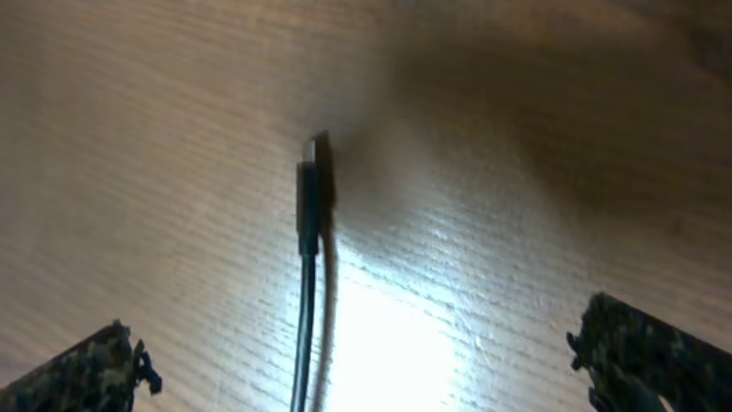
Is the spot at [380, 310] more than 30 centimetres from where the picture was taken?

no

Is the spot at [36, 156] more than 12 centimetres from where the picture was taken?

yes

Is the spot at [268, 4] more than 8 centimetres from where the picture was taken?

yes

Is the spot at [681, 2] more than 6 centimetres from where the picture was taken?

yes

